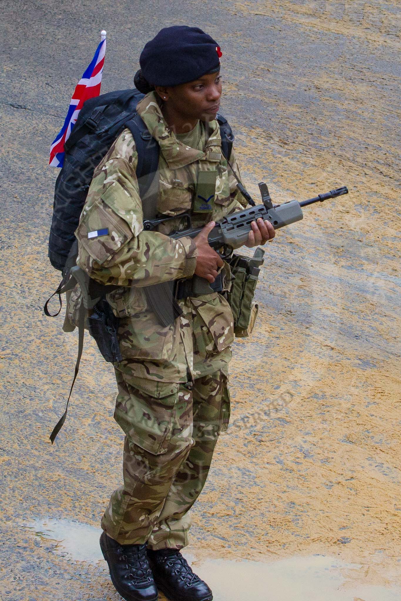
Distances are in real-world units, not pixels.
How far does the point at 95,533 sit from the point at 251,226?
2.16m

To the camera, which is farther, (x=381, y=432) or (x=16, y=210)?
(x=16, y=210)

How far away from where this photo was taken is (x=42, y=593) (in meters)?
5.92

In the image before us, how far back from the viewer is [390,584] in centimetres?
643

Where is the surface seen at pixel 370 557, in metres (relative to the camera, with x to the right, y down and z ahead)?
(0.85, 1.29, 6.85)

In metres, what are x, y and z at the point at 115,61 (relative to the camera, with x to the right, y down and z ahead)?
(-1.11, -3.11, 17.75)

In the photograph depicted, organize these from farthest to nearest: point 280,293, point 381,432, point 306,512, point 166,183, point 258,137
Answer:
1. point 258,137
2. point 280,293
3. point 381,432
4. point 306,512
5. point 166,183

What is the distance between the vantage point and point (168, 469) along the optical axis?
5.29 metres

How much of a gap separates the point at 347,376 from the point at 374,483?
2.02m

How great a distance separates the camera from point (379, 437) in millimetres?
8773

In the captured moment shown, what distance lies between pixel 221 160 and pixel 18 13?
15397mm

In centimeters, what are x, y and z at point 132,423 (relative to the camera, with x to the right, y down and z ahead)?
(-26, 47, 520)

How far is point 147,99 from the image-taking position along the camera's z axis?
5.11 metres

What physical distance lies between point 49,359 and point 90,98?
12.8 ft

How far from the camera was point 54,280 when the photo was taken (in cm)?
1093

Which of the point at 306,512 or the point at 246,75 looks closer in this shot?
the point at 306,512

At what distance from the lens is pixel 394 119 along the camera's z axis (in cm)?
1623

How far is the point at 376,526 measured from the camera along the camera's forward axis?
7.30 metres

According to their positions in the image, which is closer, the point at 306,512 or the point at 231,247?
the point at 231,247

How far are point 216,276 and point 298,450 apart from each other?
10.6ft

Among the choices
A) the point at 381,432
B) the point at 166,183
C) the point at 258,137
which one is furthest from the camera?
the point at 258,137

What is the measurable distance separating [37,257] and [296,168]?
4089 millimetres

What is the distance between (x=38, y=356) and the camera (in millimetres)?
9352
